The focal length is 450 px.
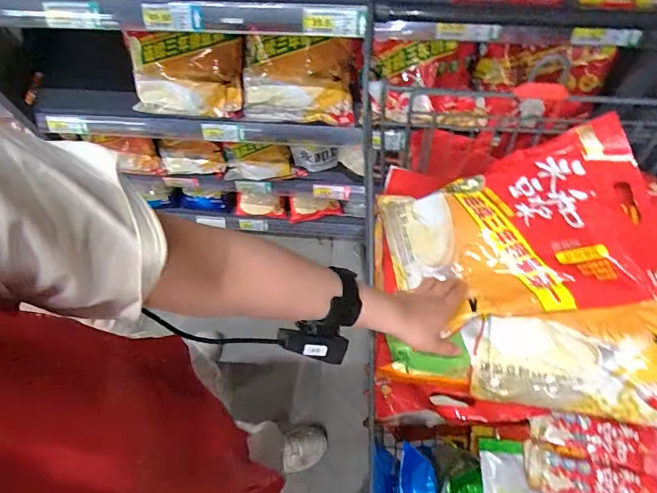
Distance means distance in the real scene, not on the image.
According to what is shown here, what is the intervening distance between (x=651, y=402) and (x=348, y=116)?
71.8cm

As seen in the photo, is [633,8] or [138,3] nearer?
[633,8]

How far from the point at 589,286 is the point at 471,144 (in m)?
0.30

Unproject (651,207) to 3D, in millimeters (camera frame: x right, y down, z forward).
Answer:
(449, -55, 630)

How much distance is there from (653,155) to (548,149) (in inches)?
6.14

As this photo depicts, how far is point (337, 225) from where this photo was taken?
1.46m

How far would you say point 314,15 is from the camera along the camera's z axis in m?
0.69

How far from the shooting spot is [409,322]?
19.89 inches

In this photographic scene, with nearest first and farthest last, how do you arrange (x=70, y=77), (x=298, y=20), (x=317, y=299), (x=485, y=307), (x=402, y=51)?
(x=317, y=299), (x=485, y=307), (x=298, y=20), (x=402, y=51), (x=70, y=77)

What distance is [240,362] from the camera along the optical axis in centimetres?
142.2

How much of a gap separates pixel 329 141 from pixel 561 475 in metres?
0.74

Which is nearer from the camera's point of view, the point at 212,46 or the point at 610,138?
the point at 610,138

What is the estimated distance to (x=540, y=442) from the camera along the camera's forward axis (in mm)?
629

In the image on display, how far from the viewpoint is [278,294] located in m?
0.40

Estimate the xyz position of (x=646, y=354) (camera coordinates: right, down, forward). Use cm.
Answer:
(39.6, 13.4, 56.5)

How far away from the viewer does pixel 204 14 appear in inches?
29.25

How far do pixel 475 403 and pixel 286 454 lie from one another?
0.76 m

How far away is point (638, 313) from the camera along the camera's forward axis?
57.7 cm

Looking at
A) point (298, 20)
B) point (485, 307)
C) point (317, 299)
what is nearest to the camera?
point (317, 299)

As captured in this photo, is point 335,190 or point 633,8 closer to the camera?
point 633,8

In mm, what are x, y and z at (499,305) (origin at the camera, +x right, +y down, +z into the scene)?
(225, 78, 595)

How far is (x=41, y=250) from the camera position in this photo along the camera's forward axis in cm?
23.7

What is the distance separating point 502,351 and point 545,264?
0.419ft
